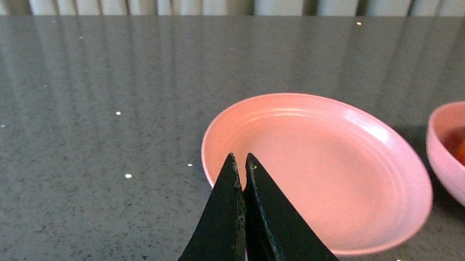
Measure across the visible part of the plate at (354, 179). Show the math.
Actual span ≈ 19.5 cm
Edge pixels: (223, 111), (423, 223)
Span in pixels = √((423 - 223)² + (223 - 111)²) = 229 px
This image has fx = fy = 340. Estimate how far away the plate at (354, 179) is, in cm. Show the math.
Distance from the camera = focal length · actual span / span in pixels = 340 · 19.5 / 229 = 29.0 cm
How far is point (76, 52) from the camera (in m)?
0.562
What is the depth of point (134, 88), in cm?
46.3
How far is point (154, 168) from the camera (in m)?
0.334
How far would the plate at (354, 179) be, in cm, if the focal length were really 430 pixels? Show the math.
Distance from the camera = focal length · actual span / span in pixels = 430 · 19.5 / 229 = 36.6 cm
